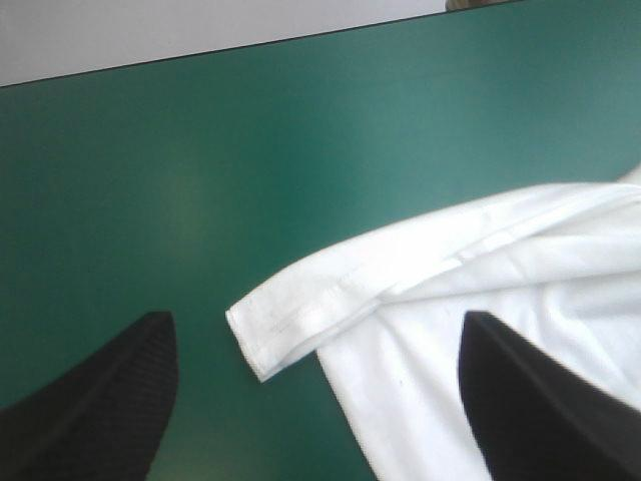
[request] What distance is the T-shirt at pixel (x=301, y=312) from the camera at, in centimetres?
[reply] 31.3 centimetres
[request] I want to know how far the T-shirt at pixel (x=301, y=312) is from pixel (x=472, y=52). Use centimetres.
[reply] 22.8 centimetres
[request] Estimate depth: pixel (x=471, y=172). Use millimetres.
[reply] 335 millimetres
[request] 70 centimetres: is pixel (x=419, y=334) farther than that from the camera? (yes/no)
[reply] no
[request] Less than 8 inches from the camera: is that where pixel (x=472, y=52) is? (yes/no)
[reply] no
